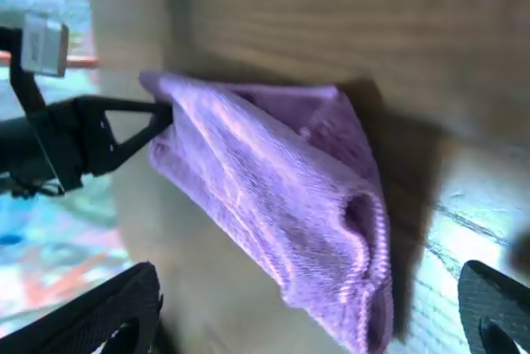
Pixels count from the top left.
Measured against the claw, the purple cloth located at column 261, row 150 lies left.
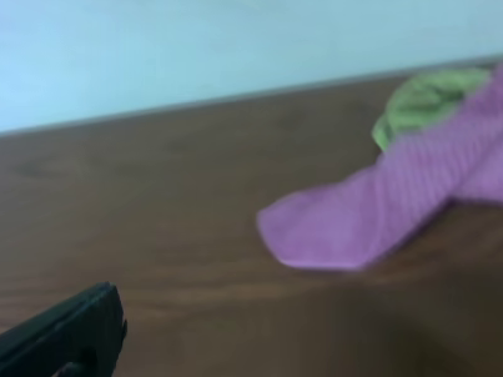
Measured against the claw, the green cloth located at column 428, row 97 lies right.
